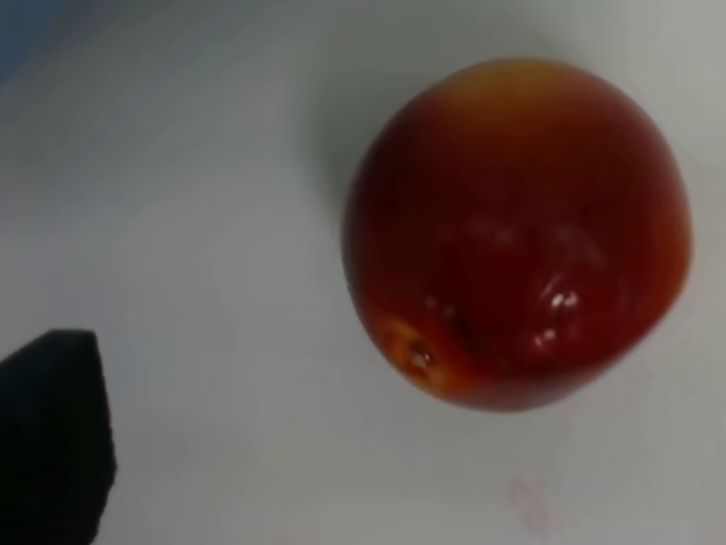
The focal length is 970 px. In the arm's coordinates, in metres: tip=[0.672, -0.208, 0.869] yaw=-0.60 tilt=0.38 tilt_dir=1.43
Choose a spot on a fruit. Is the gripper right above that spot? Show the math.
Fruit: pixel (516, 235)
Where the gripper would land: (561, 313)
Offset right in the image ≈ -0.009 m
Offset up in the image ≈ 0.015 m
Image right, in the arm's axes = (cos(yaw), sin(yaw)) = (cos(-0.60), sin(-0.60)) = (0.825, -0.565)
Image up, in the arm's axes = (-sin(yaw), cos(yaw)) = (0.565, 0.825)
Move = offset right × image right + offset up × image up = -0.009 × (0.825, -0.565) + 0.015 × (0.565, 0.825) = (0.001, 0.017) m
New position = tip + move = (0.672, -0.208) + (0.001, 0.017) = (0.673, -0.191) m
Length of the move = √(0.001² + 0.017²) = 0.017 m
Lined up (within 0.02 m)? 0.017 < 0.02, so yes
